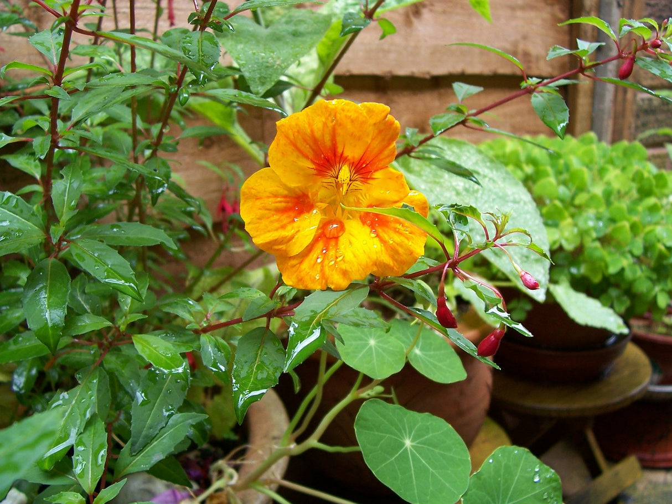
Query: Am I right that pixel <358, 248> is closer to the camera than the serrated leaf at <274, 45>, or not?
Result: yes
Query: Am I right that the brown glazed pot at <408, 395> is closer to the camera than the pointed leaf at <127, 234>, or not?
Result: no
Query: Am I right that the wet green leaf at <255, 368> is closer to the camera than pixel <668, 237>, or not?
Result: yes
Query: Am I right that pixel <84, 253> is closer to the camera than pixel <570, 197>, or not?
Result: yes
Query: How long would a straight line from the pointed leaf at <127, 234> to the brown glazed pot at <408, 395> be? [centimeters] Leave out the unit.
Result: 18.2
